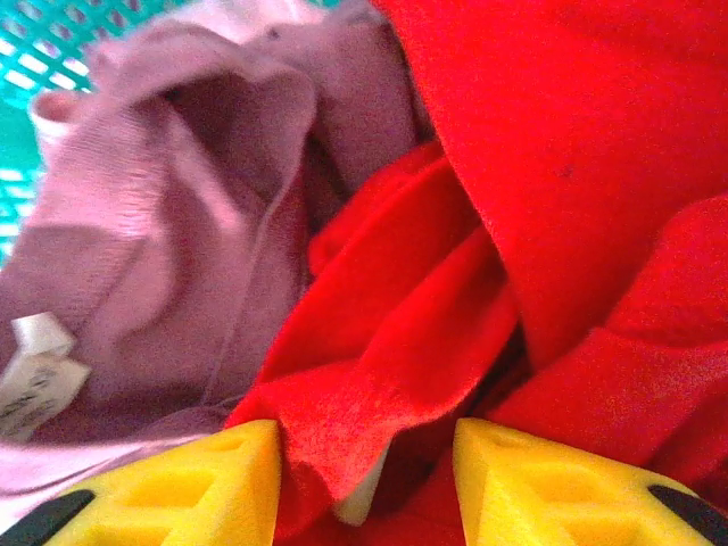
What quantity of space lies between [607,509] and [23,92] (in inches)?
10.53

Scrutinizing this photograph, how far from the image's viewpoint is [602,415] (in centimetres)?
7.3

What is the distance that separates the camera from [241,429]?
0.084 metres

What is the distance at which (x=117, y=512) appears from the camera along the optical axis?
5.9 centimetres

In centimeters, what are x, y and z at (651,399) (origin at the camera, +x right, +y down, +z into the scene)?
(4.6, 2.0, 6.9)

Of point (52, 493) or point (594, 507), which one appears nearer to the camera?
point (594, 507)

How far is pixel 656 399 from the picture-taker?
0.069m

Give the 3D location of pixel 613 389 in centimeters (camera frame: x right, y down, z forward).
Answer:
(4.1, 1.8, 7.1)

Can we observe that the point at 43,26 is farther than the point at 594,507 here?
Yes

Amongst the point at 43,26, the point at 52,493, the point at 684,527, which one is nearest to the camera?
the point at 684,527

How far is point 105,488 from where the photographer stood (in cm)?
6.5

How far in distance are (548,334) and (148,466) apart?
0.073 m

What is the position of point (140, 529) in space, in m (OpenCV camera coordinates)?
(-0.029, 0.034, 0.059)

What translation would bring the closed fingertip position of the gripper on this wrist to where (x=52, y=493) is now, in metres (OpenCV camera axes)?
(-0.075, 0.018, 0.014)

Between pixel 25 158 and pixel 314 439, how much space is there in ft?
0.708

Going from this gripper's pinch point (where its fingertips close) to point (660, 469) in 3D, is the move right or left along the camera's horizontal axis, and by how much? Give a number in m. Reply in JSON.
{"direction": "right", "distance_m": 0.050}

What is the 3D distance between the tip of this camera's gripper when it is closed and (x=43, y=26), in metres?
0.226

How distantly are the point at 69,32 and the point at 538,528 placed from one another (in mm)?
254

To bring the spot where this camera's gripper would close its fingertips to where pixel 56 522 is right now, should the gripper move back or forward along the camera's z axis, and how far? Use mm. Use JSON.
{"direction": "back", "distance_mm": 35}

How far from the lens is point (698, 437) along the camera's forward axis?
0.073m

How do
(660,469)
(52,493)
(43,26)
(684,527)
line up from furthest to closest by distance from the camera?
1. (43,26)
2. (52,493)
3. (660,469)
4. (684,527)

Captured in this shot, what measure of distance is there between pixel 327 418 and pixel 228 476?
19mm

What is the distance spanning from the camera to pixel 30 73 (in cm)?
20.4

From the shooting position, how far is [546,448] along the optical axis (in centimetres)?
7.5

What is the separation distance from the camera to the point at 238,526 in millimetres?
65

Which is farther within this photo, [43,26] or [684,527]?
[43,26]

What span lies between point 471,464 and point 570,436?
18 millimetres
